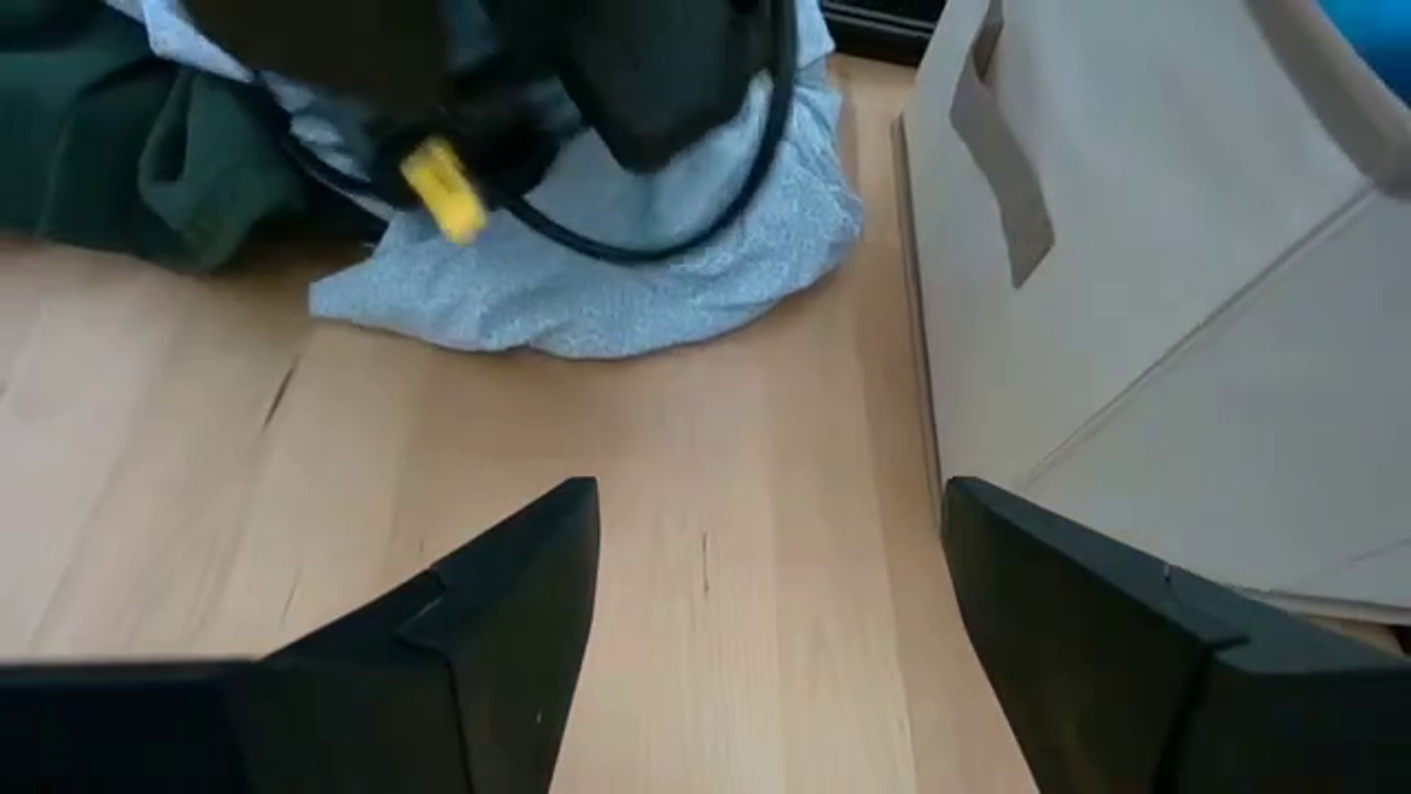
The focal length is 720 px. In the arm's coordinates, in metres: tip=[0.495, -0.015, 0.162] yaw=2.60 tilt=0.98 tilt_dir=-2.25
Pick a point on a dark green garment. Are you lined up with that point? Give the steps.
Dark green garment: pixel (148, 173)
Spot straight below the gripper: (638, 723)
Offset right in the image ≈ -0.187 m
Offset up in the image ≈ 0.156 m
Image right, in the arm's axes = (cos(yaw), sin(yaw)) = (cos(2.60), sin(2.60)) = (-0.857, 0.516)
Image up, in the arm's axes = (-sin(yaw), cos(yaw)) = (-0.516, -0.857)
Move = offset right * image right + offset up * image up = -0.187 * (-0.857, 0.516) + 0.156 * (-0.516, -0.857) = (0.080, -0.230) m
Target = tip + move = (0.495, -0.015) + (0.080, -0.230) = (0.575, -0.245) m
Length of the move = sqrt(0.080^2 + (-0.230)^2) = 0.244 m
Lined up (within 0.02 m)? 0.244 >= 0.02, so no
